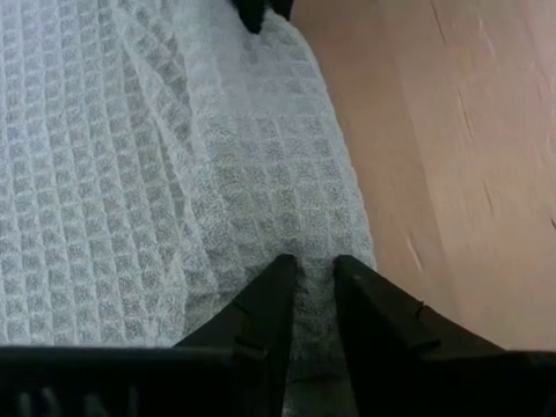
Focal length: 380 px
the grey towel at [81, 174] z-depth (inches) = 4.7
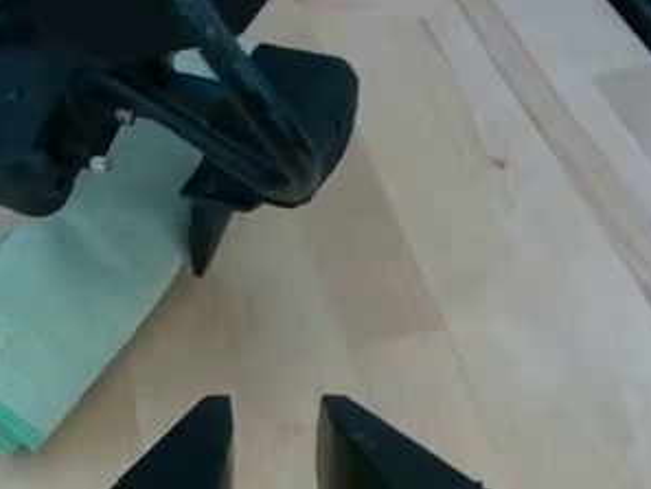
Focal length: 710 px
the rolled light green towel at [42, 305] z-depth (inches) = 10.6
